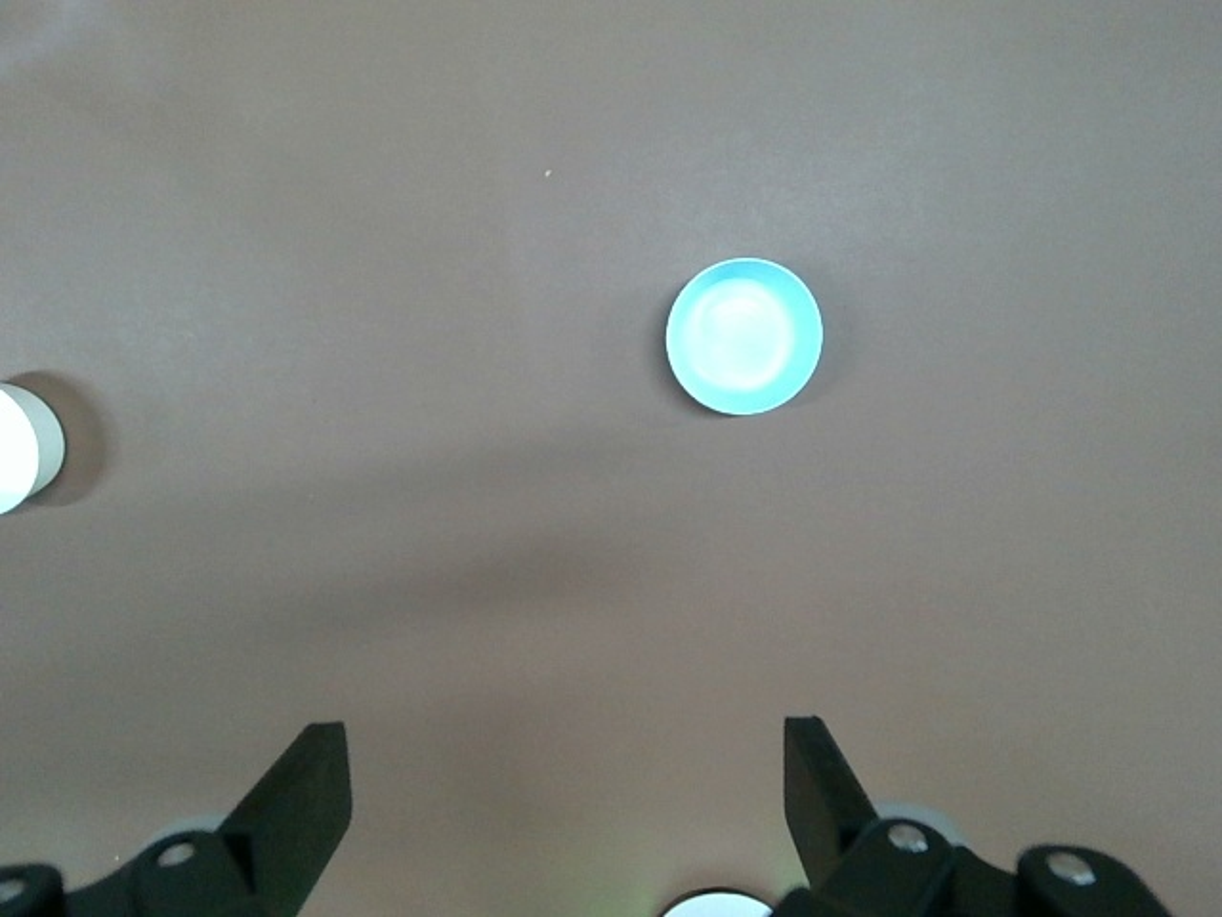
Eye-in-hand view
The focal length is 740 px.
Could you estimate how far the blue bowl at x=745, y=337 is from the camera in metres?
0.609 m or so.
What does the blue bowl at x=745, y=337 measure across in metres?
0.125 m
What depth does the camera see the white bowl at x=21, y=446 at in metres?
Approximately 0.606 m.
